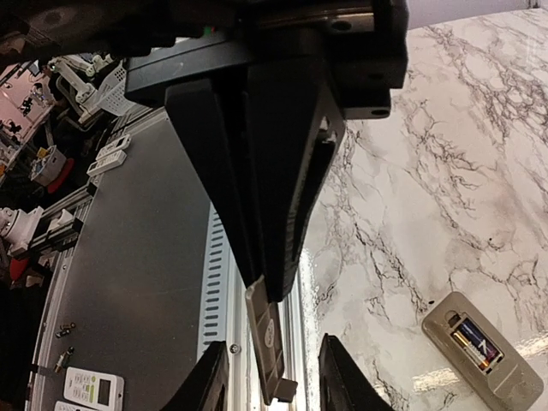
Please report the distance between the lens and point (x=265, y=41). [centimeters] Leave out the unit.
7.2
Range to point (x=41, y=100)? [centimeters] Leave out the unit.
278.5
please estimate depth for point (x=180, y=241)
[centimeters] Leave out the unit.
42.1
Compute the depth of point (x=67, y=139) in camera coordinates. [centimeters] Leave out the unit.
268.6
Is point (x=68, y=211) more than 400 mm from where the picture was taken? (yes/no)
yes
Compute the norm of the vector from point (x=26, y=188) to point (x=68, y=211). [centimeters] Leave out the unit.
241.0
